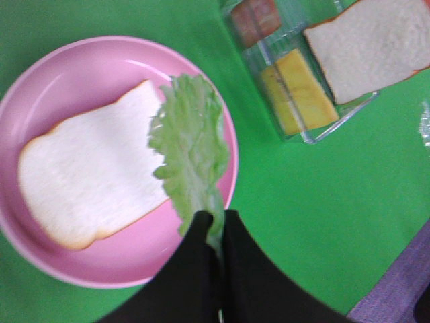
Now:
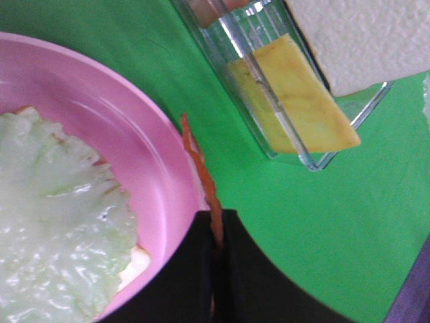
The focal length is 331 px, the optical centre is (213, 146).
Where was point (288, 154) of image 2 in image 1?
[295, 134]
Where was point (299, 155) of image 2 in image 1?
[301, 132]
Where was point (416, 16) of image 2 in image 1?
[389, 44]
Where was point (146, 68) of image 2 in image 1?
[209, 70]
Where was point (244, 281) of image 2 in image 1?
on the gripper
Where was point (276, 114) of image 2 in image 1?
[287, 102]
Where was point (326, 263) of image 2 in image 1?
[326, 225]
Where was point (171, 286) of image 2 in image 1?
on the gripper
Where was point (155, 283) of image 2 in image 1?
on the gripper
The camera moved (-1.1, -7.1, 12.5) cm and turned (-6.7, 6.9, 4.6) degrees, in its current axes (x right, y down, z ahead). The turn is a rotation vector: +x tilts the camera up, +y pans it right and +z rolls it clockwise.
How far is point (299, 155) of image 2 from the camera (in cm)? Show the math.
In image 1: (301, 132)
Lens distortion: small
Corrected for the turn = (301, 132) rotated by (6.7, -6.9, -4.6) degrees = (257, 88)
Disparity in y = 88 - 155 = -67 px
Pixels from centre = 88 - 146 = -58 px
Depth = (focal length × move down - pixels from centre × move ahead) / disparity = (331 × (-7.1) - (-58) × 12.5) / (-67) = (-2350.1 - (-725)) / (-67) = -1625.1 / (-67) = 24.3 cm
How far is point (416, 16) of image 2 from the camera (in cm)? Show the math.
In image 1: (389, 44)
Lens distortion: small
Corrected for the turn = (389, 44) rotated by (6.7, -6.9, -4.6) degrees = (337, -6)
Disparity in x = 337 - 416 = -79 px
Pixels from centre = 337 - 213 = 124 px
Depth = (focal length × move right - pixels from centre × move ahead) / disparity = (331 × (-1.1) - 124 × 12.5) / (-79) = (-364.1 - 1550) / (-79) = -1914.1 / (-79) = 24.2 cm
